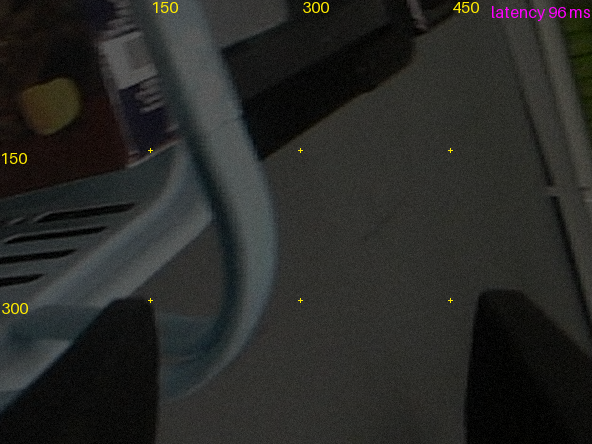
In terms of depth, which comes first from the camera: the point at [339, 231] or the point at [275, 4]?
the point at [275, 4]
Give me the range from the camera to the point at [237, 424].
roughly 196 cm
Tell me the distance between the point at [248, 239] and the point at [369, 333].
roughly 233 cm
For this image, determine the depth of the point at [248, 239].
roughly 18 cm
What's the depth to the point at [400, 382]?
roughly 259 cm
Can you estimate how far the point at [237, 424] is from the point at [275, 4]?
roughly 137 cm
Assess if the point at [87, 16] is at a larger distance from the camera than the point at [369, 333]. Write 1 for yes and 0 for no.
0
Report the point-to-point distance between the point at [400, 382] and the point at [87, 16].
roughly 239 cm
